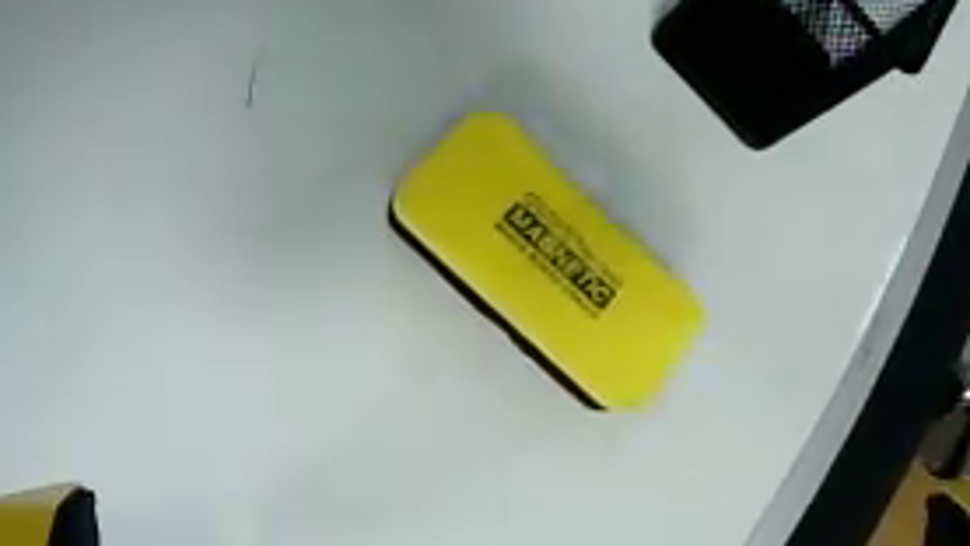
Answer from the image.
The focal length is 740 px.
- real length of the yellow eraser near column 488, row 211?
- Approx. 0.109 m.
- Before I do anything, I need to know how wide the yellow eraser near column 488, row 211 is.
- Approx. 0.050 m.
